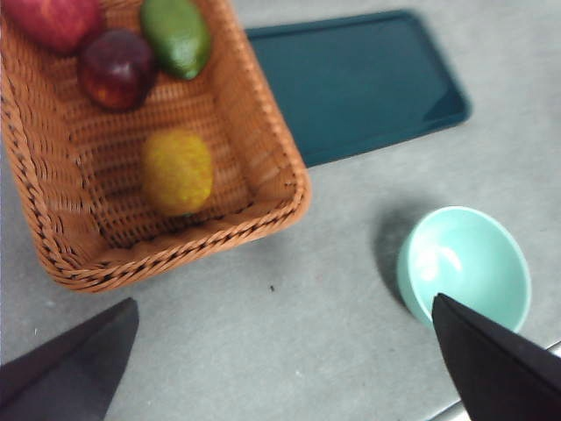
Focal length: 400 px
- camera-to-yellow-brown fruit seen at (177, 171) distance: 301 millimetres.
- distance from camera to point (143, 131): 349 millimetres.
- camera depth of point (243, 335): 328 millimetres.
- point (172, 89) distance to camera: 368 millimetres.
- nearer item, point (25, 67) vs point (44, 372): Point (44, 372).
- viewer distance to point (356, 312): 361 millimetres.
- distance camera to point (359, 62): 449 millimetres.
